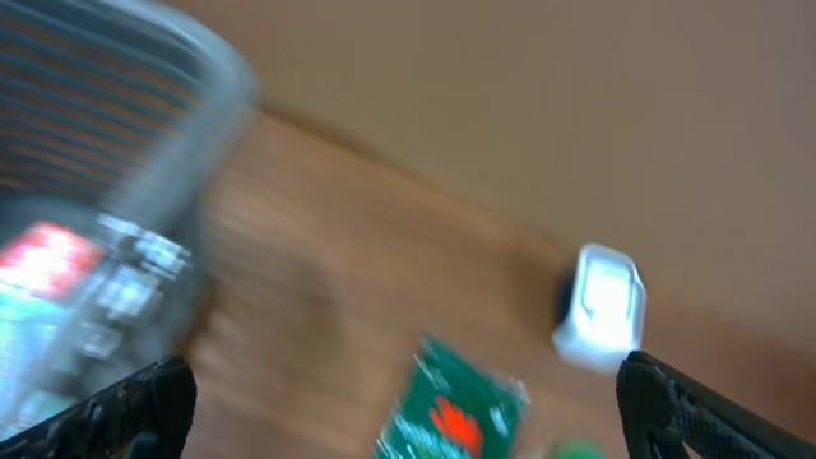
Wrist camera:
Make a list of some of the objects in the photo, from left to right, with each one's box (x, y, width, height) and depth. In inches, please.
gray plastic basket: [0, 0, 255, 246], 12.6 in
red and white packet: [0, 222, 105, 78], 14.9 in
green snack packet: [374, 338, 155, 121], 18.0 in
white plastic container: [552, 244, 94, 130], 20.2 in

